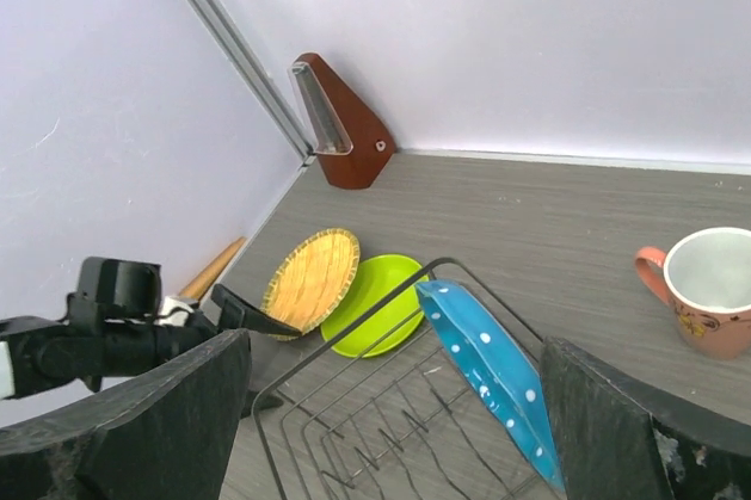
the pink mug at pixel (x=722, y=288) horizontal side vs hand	Right
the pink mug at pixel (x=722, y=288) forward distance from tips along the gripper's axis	8.0 in
